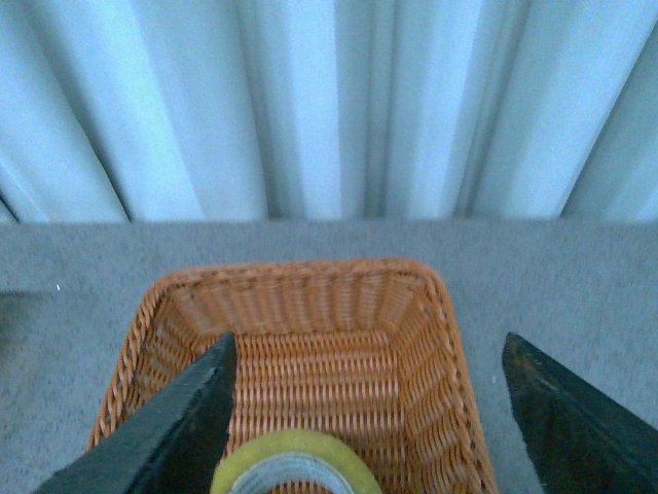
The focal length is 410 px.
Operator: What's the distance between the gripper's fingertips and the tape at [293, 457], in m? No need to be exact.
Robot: 0.18 meters.
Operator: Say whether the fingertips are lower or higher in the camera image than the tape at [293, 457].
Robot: Higher.
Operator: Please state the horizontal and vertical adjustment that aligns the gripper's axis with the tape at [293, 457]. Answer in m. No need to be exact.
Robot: Left 0.03 meters; down 0.16 meters.
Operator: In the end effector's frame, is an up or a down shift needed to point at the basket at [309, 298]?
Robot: Down.
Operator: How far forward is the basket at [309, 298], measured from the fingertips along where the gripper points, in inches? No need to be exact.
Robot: 8 inches.
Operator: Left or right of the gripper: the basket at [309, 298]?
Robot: Left.
